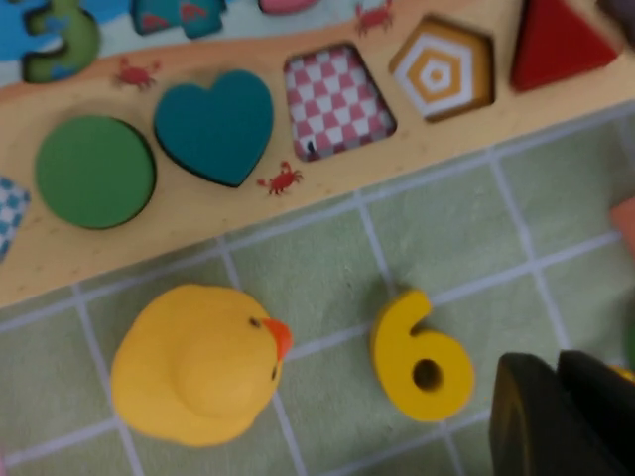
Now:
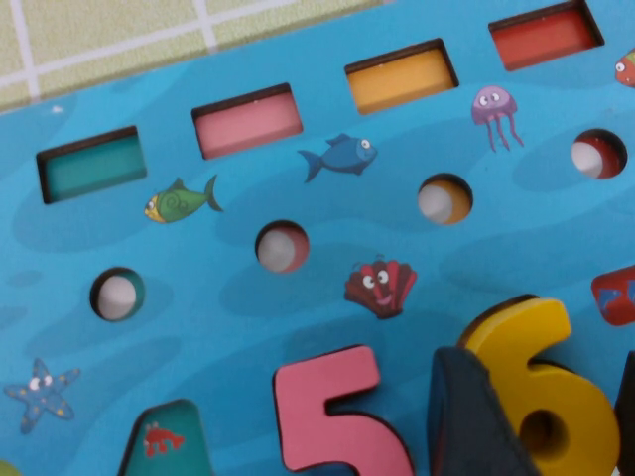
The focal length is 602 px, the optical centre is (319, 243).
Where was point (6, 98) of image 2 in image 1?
out of view
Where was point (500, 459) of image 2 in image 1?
on the gripper
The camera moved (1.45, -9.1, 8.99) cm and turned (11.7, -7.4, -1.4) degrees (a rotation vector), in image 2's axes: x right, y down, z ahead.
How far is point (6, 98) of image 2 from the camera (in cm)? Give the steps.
In image 1: out of view, so can't triangulate
Depth by eye: about 17.2 cm
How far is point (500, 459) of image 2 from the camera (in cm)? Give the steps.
In image 1: it moves with the camera, so can't triangulate
Depth by eye: about 7.7 cm
